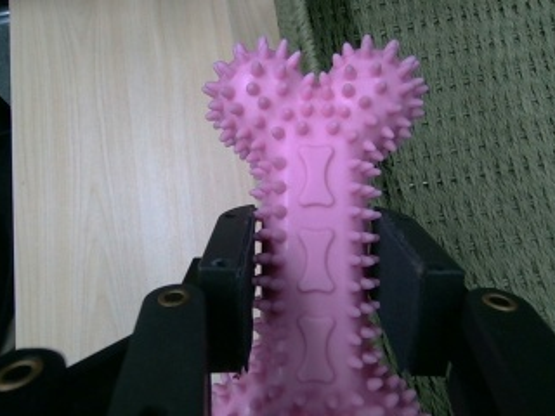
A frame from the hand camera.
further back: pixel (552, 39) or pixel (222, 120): Pixel (552, 39)
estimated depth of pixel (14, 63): 33.8 cm
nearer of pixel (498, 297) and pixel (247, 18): Pixel (498, 297)
